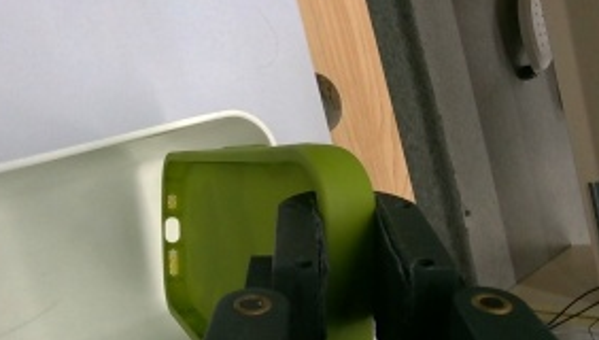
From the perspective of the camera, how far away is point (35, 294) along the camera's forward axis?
0.229m

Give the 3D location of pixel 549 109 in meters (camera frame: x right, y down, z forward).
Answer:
(1.003, -0.242, 1.861)

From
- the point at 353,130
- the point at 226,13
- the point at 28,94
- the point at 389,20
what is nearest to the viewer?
the point at 28,94

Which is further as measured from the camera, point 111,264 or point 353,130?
point 353,130

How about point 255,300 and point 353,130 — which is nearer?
point 255,300

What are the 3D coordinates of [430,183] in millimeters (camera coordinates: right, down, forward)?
(393, 43, 1388)

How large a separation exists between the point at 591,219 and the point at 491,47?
0.736 m

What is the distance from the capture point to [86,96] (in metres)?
0.259

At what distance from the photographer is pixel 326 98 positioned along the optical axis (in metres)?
0.387

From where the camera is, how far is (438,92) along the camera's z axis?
1.470 m

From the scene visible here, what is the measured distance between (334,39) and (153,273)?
24.6cm

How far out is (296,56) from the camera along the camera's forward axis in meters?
0.349

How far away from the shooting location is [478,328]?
61mm

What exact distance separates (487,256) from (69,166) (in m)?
1.482

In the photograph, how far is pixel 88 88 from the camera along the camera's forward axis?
260mm

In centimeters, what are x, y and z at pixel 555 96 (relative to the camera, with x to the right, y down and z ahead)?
(105.1, -29.9, 190.5)

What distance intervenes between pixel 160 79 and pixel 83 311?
0.460ft

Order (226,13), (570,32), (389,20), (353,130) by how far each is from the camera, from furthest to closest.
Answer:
(389,20) → (570,32) → (353,130) → (226,13)

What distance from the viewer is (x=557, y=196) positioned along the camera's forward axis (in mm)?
1812

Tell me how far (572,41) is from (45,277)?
131.8 centimetres

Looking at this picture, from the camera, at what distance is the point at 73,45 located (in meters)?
0.260

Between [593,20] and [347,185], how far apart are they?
132.1cm

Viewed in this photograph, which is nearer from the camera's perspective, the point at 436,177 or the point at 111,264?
the point at 111,264
